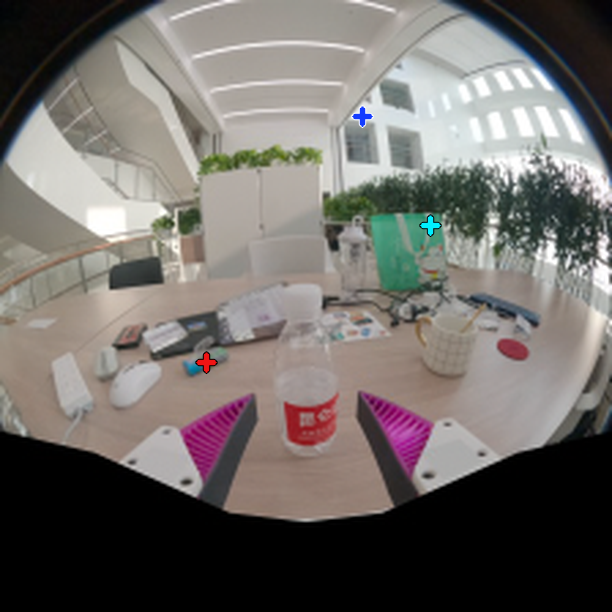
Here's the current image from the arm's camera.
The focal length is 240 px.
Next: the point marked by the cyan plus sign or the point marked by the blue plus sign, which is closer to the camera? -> the point marked by the cyan plus sign
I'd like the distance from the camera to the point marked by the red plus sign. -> 37.3 cm
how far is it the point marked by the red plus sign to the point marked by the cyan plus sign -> 75.3 cm
